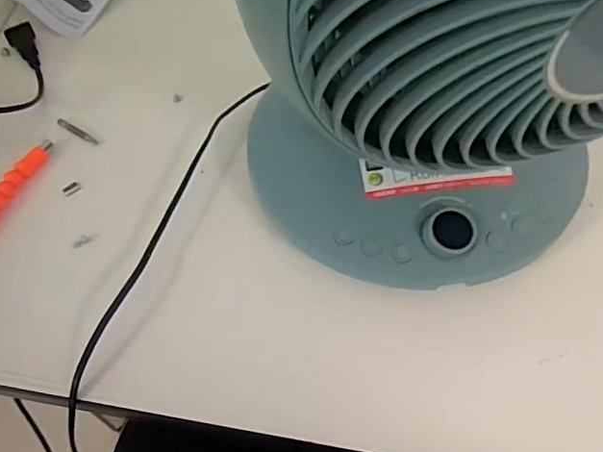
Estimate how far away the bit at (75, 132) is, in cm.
48.8
